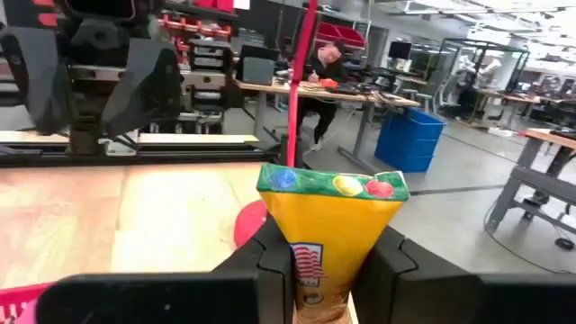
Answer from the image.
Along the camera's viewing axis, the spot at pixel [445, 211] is 8.1 feet out.
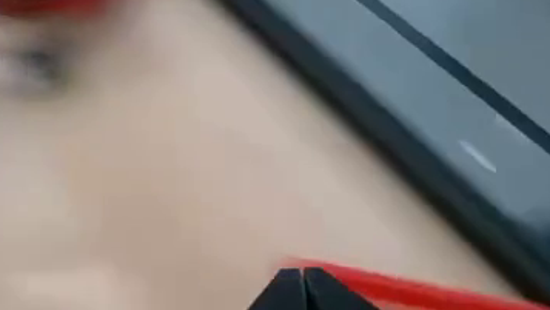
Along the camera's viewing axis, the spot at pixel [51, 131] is 0.9 feet out.
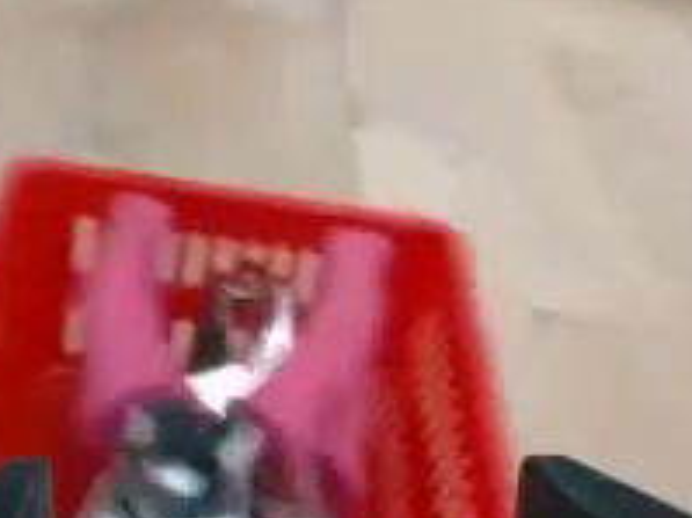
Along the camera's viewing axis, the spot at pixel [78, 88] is 1.3 feet out.
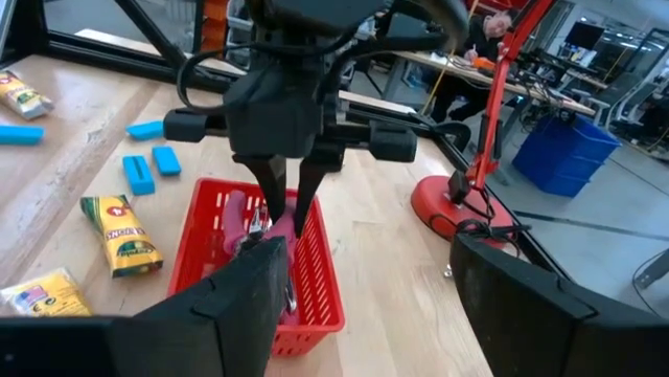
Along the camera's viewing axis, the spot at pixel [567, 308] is 0.2 feet out.
